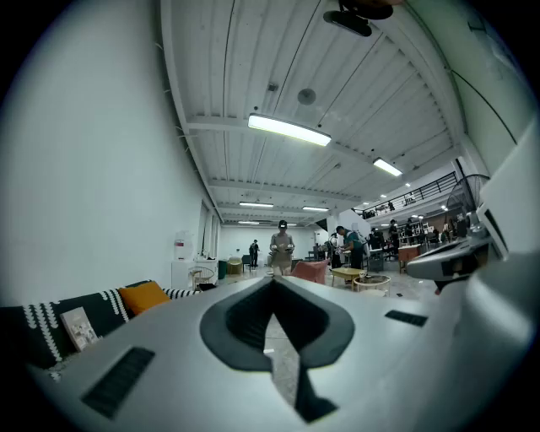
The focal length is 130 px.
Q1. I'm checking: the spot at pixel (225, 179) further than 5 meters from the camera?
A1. no

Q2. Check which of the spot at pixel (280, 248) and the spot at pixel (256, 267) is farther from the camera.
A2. the spot at pixel (256, 267)

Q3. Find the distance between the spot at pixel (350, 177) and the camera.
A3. 3.1 meters

